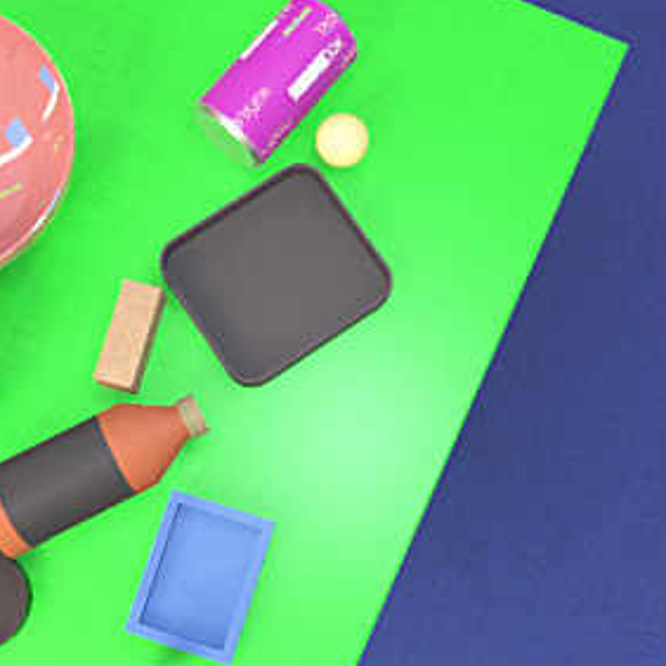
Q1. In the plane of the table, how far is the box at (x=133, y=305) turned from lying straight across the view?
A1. 76 deg.

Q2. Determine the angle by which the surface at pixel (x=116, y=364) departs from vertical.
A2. 90 deg.

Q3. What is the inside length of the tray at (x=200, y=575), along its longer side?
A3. 8.5 cm.

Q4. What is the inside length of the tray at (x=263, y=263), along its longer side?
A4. 13.5 cm.

